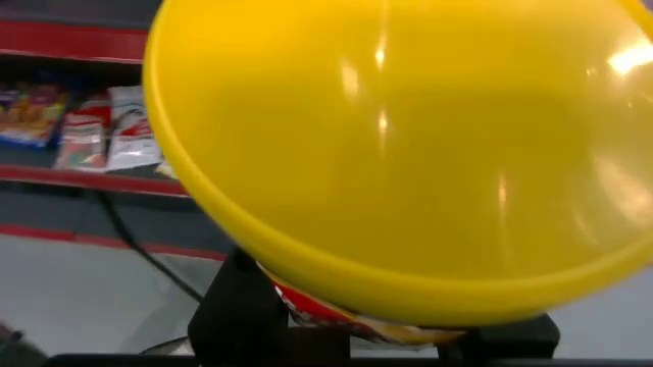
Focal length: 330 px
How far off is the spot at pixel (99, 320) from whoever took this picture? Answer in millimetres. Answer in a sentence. The spot at pixel (99, 320) has a depth from the camera of 1103 millimetres.
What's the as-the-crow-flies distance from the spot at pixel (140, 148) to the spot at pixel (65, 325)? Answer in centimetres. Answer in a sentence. The segment joining the spot at pixel (140, 148) and the spot at pixel (65, 325) has a length of 74.2 centimetres.
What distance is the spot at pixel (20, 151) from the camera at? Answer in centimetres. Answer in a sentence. The distance between the lens and the spot at pixel (20, 151) is 85.0 centimetres.
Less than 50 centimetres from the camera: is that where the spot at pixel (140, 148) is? no
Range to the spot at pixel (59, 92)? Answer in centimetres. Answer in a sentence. Seen from the camera, the spot at pixel (59, 92) lies at a depth of 89.9 centimetres.
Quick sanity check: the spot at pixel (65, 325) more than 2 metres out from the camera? no
